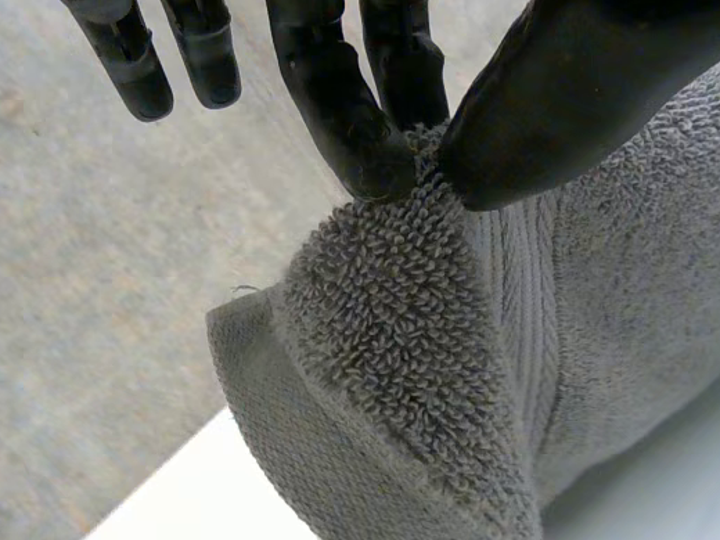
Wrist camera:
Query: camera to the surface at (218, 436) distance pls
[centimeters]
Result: around 62.7 cm
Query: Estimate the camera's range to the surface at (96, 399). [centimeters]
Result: around 62.2 cm
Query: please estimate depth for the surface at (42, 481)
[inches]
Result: around 23.6 in
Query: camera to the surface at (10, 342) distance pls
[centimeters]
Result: around 58.2 cm
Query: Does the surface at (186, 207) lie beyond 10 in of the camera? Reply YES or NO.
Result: YES
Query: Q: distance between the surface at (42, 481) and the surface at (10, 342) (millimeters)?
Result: around 155 mm
